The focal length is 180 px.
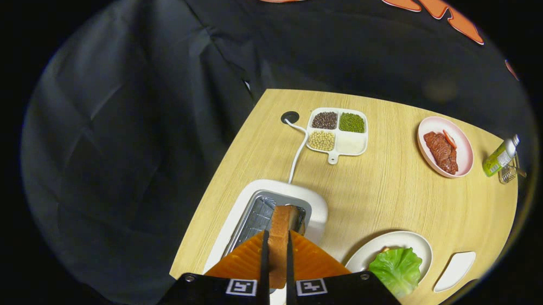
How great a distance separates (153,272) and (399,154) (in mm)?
1133

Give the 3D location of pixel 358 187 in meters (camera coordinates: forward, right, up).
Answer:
(0.349, 0.191, -0.085)

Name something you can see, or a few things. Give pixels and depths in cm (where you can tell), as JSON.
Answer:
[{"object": "white plate", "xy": [415, 241], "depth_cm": 22.1}, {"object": "bottle", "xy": [501, 156]}, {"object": "leafy greens", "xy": [396, 270], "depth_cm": 18.9}]

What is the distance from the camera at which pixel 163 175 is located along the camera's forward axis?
0.72 metres

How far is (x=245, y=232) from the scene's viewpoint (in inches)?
8.53

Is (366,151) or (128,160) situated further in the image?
(128,160)

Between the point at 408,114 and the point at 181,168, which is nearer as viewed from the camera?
the point at 408,114

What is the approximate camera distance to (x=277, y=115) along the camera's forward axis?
0.55 metres

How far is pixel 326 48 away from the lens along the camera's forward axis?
0.53 metres

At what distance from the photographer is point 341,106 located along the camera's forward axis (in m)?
0.50

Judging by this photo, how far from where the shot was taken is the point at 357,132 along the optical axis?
41.3cm

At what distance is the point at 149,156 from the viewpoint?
0.65 m

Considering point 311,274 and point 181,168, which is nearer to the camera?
point 311,274

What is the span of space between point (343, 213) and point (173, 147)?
790 millimetres

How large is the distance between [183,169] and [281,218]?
81.4 centimetres

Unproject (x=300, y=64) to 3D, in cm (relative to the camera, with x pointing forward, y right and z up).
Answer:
(67.8, 12.2, 43.9)

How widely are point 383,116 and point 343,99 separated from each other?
14.5cm

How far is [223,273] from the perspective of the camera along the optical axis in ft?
0.24
